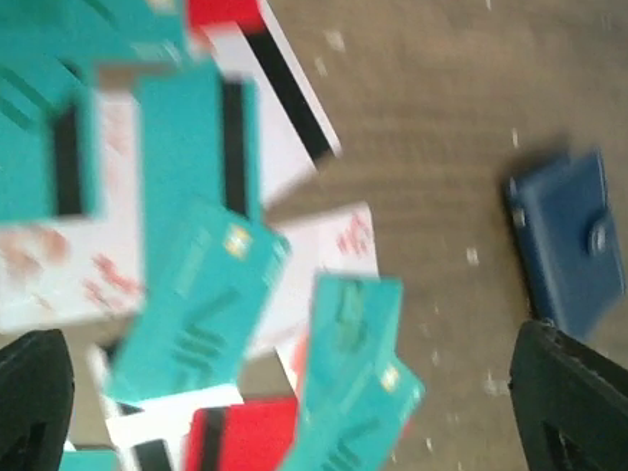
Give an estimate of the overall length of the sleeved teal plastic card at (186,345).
Around 7.9 centimeters long.
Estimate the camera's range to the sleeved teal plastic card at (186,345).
23.3 centimeters from the camera.
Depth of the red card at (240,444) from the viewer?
The red card at (240,444) sits about 24.5 centimeters away.
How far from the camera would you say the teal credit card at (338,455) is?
The depth is 27.1 centimeters.
